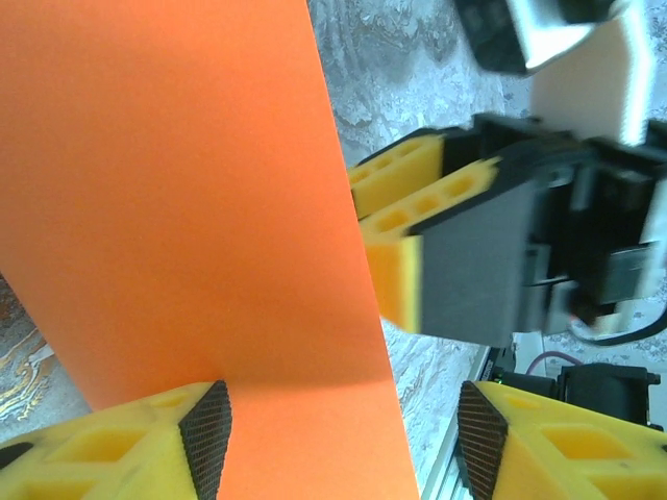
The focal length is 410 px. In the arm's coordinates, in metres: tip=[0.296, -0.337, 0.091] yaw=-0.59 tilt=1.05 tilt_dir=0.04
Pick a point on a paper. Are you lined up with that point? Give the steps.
Paper: pixel (188, 208)
Going straight down, the gripper lands at: (317, 399)
Error right in the picture ≈ -0.033 m
Error up in the picture ≈ 0.042 m
Picture right, in the arm's axes = (cos(yaw), sin(yaw)) = (cos(-0.59), sin(-0.59)) = (0.831, -0.556)
Picture up, in the arm's axes = (-sin(yaw), cos(yaw)) = (0.556, 0.831)
Move = error right × picture right + error up × picture up = -0.033 × (0.831, -0.556) + 0.042 × (0.556, 0.831) = (-0.004, 0.053) m
New position = tip + move = (0.296, -0.337) + (-0.004, 0.053) = (0.292, -0.284) m
Distance to move = √((-0.004)² + 0.053²) = 0.053 m
Lined up (within 0.02 m)? 0.053 ≥ 0.02, so no
